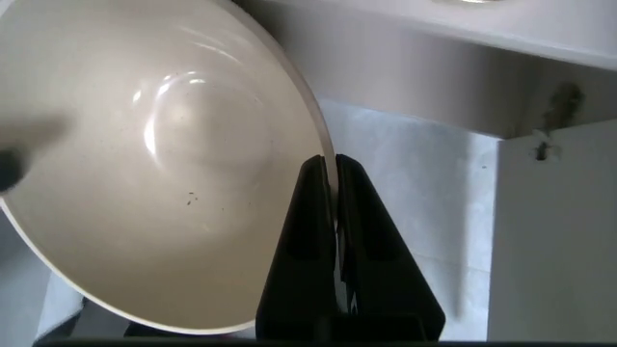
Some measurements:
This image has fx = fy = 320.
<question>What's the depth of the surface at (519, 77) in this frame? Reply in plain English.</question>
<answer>It's 0.492 m away.</answer>
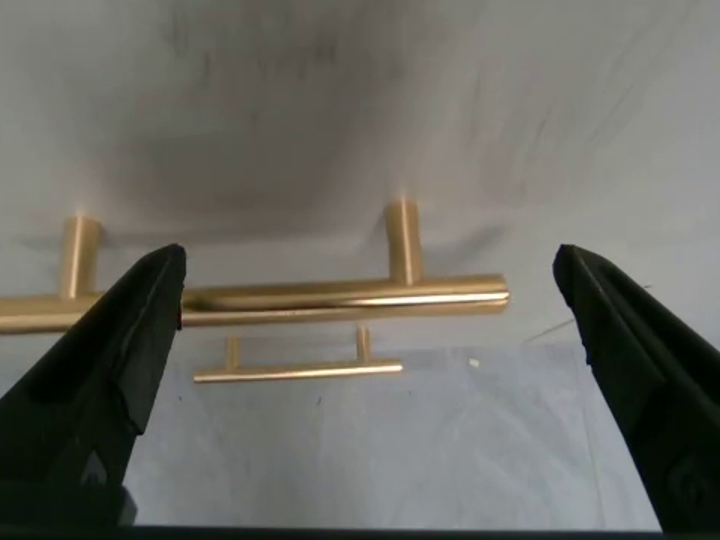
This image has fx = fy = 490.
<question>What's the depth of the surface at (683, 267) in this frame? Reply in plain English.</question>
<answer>It's 0.230 m away.</answer>
